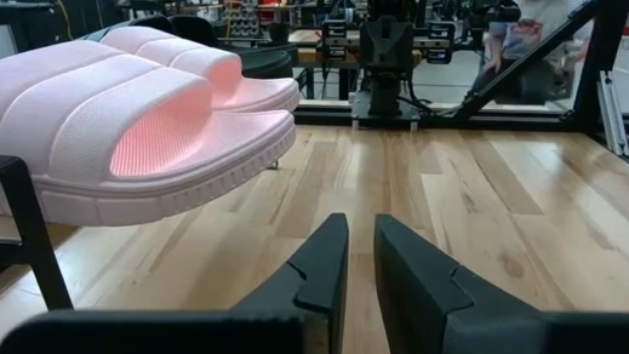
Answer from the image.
Q: Estimate the camera's range to pixel x=33, y=246. Reply in plain English.
A: The distance from the camera to pixel x=33, y=246 is 6.5 inches.
Q: how far away is pixel x=21, y=287 from the camera in this shot
Reply in plain English.
A: Seen from the camera, pixel x=21, y=287 lies at a depth of 14.3 inches.
Q: Estimate the camera's range to pixel x=552, y=255. Reply in plain English.
A: The z-distance from the camera to pixel x=552, y=255 is 15.2 inches.
Q: Give the depth of pixel x=555, y=234 relative to the camera. Reply in plain English.
A: The camera is separated from pixel x=555, y=234 by 16.4 inches.
Q: Please compute the straight-line distance between pixel x=217, y=163 and pixel x=552, y=255. Reply in plain English.
A: Measured in 3D, the distance from pixel x=217, y=163 to pixel x=552, y=255 is 14.4 inches.
Q: In this picture, how far from the camera is pixel x=550, y=266? Reply in plain English.
A: The camera sees pixel x=550, y=266 at a depth of 14.6 inches.
Q: What's farther from the viewpoint: pixel x=217, y=163 or pixel x=9, y=6? Reply in plain English.
A: Comparing pixel x=9, y=6 and pixel x=217, y=163, the more distant object is pixel x=9, y=6.
